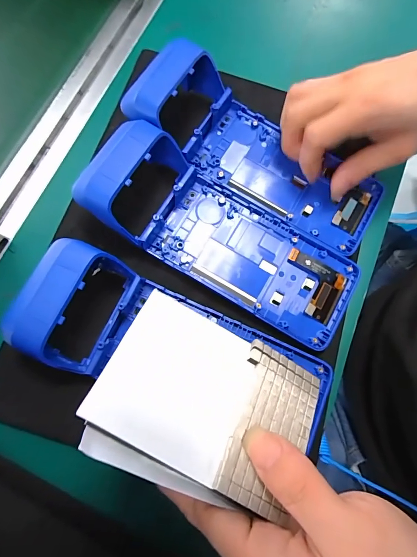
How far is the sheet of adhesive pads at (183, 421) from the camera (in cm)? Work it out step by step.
Edge pixels: (77, 412), (287, 515)
Real size: about 12.3 cm
Apparent size = sqrt((287 - 77)^2 + (515 - 412)^2) = 234 px
Focal length: about 320 px
Depth = focal length * real size / apparent size = 320 * 12.3 / 234 = 16.8 cm
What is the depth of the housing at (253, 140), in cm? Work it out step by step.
Edge pixels: (143, 71), (362, 235)
Real size: about 24.2 cm
Apparent size = sqrt((362 - 143)^2 + (235 - 71)^2) = 274 px
Depth = focal length * real size / apparent size = 320 * 24.2 / 274 = 28.3 cm
